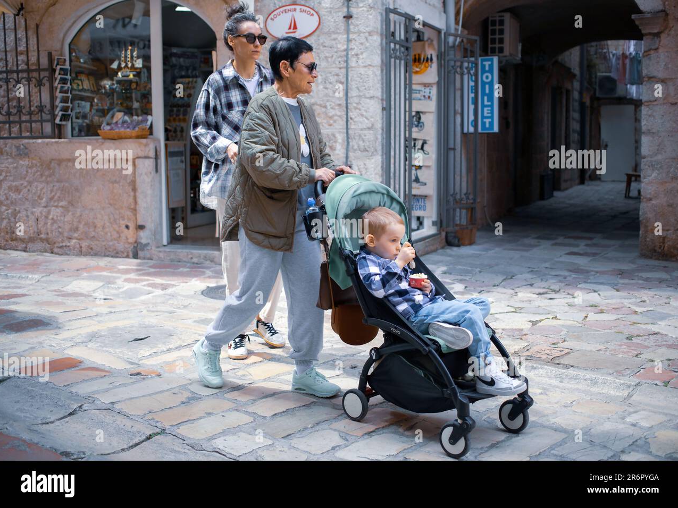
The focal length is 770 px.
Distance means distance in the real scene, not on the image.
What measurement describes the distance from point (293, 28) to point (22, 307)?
3.61 m

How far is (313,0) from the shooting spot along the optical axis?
24.3 ft

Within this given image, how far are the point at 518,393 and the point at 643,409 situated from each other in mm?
840

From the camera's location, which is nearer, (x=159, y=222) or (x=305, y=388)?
(x=305, y=388)

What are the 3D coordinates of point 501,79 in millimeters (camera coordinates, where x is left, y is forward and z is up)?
(-2843, 13505, 3062)

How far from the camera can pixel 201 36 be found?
8838mm

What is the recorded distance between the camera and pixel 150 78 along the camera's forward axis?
842 cm

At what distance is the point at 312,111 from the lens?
13.2 feet

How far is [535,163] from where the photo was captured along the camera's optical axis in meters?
16.8

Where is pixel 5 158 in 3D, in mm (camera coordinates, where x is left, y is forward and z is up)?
(3799, 8785, 1094)

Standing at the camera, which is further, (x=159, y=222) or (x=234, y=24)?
(x=159, y=222)

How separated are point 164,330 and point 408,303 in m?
2.35

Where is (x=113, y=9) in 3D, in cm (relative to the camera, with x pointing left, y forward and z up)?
(250, 852, 271)

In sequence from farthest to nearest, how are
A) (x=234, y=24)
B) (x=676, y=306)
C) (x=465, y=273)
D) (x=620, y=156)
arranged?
1. (x=620, y=156)
2. (x=465, y=273)
3. (x=676, y=306)
4. (x=234, y=24)

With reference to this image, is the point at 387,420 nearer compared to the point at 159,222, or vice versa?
the point at 387,420

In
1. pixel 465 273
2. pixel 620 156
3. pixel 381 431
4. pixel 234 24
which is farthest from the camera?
pixel 620 156

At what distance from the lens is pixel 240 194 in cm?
378

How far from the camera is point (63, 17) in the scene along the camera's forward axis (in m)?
8.56

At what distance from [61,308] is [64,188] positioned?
302cm

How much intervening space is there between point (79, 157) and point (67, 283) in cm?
196

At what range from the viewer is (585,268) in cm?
793
